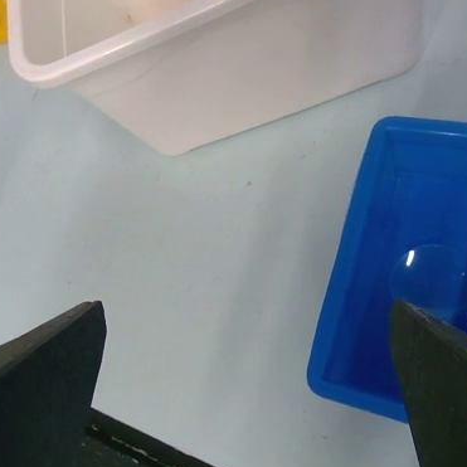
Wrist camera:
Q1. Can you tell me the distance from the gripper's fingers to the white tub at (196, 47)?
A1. ~10.4 in.

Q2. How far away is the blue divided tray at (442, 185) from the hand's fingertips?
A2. ~11.9 in.

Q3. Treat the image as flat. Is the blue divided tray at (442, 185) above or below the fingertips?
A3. Above.

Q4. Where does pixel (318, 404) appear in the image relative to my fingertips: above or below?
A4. Below.

